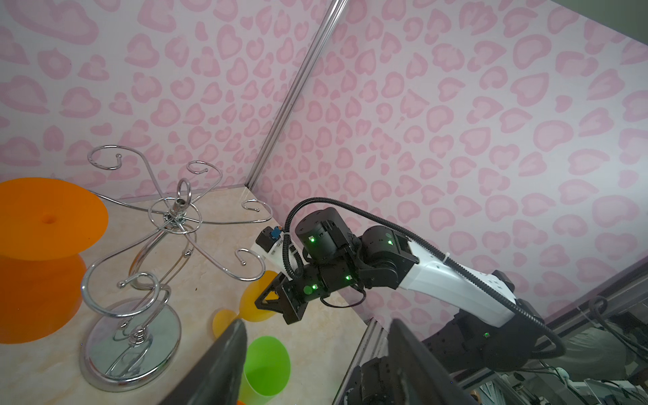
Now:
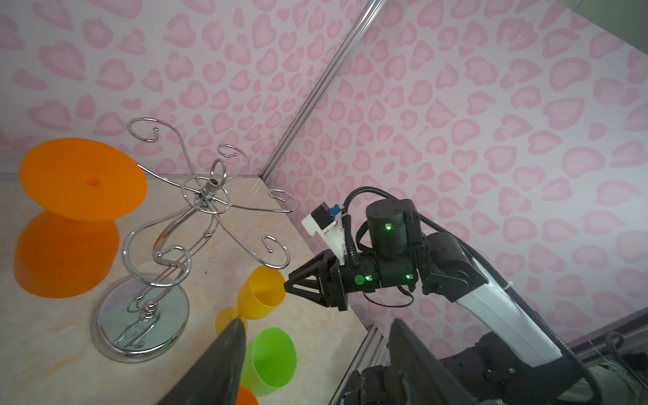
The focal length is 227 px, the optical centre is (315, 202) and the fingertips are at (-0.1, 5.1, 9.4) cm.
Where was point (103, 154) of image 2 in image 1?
[56, 190]
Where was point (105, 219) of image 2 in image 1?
[67, 255]
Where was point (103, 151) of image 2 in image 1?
[56, 187]
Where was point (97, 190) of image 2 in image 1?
[54, 228]
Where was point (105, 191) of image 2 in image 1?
[63, 227]
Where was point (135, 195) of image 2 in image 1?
[97, 227]
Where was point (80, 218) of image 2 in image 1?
[38, 258]
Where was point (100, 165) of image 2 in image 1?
[55, 202]
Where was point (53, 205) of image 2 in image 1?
[7, 249]
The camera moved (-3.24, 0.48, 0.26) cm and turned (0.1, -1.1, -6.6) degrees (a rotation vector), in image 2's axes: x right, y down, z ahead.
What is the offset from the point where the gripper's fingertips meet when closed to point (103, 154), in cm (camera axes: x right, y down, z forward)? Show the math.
In image 1: (56, 190)
Lens distortion: small
With the camera's turn undone = (56, 190) rotated by (-0.1, 1.1, 6.6) degrees = (69, 162)
Parallax in x = 69 - 103 = -34 px
Pixels from centre = 69 - 315 = -246 px
Depth = (focal length * move right - pixels from centre * move ahead) / parallax = (227 * (-3.24) - (-246) * 0.26) / (-34) = (-735.48 - (-63.96)) / (-34) = -671.52 / (-34) = 19.8 cm
Right of the camera ~ -18.6 cm
Down from the camera ~ -4.0 cm
Offset = (right, down, depth) - fingertips = (-18.6, -4.0, 19.8) - (-0.1, 5.1, 9.4) = (-18.5, -9.1, 10.4) cm
Is that point where the fingertips would close? no
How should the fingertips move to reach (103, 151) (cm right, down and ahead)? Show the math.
In image 1: (56, 187)
Lens distortion: small
With the camera's turn undone = (56, 187) rotated by (-0.1, 1.1, 6.6) degrees = (69, 159)
Parallax in x = 69 - 103 = -34 px
Pixels from centre = 69 - 315 = -246 px
Depth = (focal length * move right - pixels from centre * move ahead) / parallax = (227 * (-3.24) - (-246) * 0.26) / (-34) = (-735.48 - (-63.96)) / (-34) = -671.52 / (-34) = 19.8 cm
Right of the camera ~ -18.6 cm
Down from the camera ~ -4.2 cm
Offset = (right, down, depth) - fingertips = (-18.6, -4.2, 19.8) - (-0.1, 5.1, 9.4) = (-18.5, -9.3, 10.4) cm
Is that point where the fingertips would close? no
